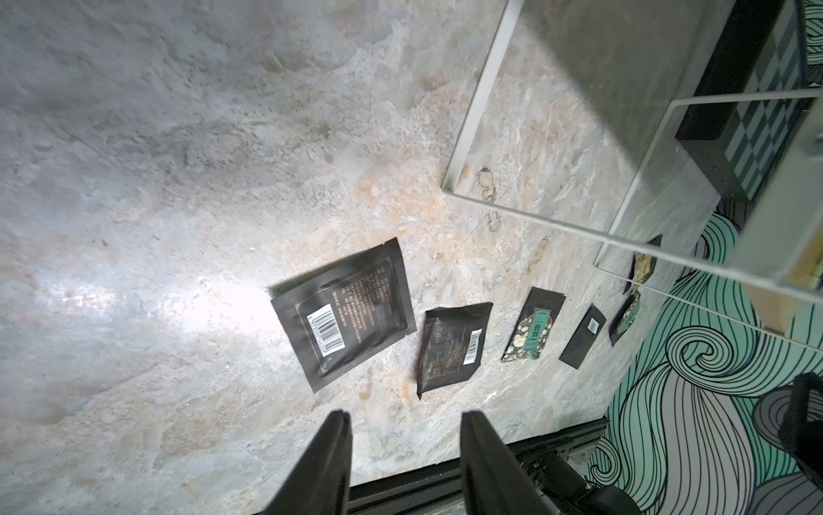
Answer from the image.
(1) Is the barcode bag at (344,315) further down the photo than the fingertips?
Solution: No.
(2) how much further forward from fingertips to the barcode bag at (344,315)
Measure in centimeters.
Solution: 9.9 cm.
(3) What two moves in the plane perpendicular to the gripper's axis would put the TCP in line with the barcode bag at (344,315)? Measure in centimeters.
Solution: 4.3 cm left, 3.2 cm down.
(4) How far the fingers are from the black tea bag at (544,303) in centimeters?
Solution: 29.1 cm.
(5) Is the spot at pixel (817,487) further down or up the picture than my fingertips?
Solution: Down.
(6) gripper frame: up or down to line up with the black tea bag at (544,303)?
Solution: Down.
